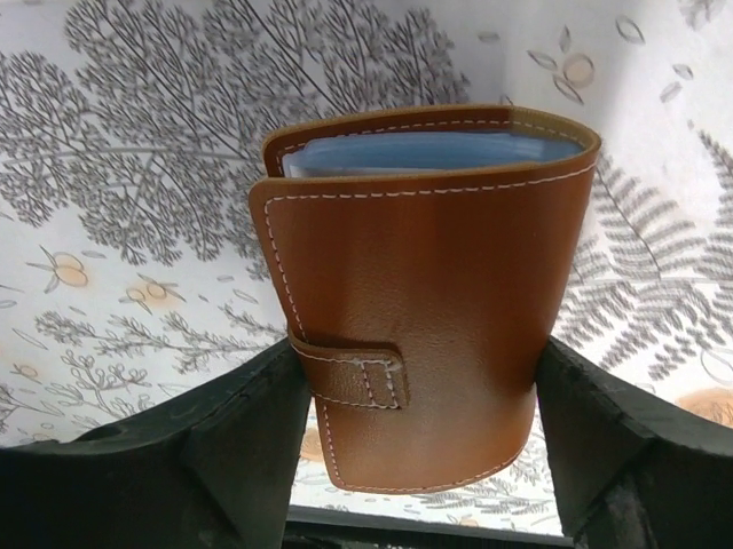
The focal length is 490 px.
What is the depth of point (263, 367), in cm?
11.0
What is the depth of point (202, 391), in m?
0.10
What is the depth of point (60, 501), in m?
0.05
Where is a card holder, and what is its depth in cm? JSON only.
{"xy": [418, 203], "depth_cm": 9.7}
